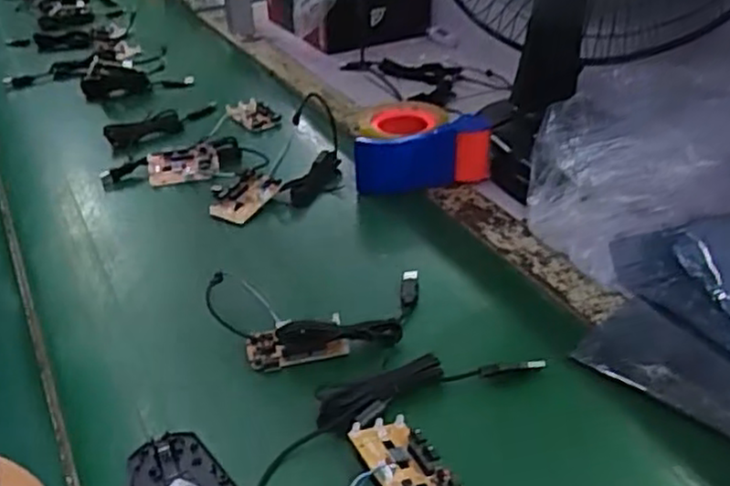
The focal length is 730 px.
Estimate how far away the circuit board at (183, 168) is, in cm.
84.7
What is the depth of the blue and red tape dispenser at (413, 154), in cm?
79.8
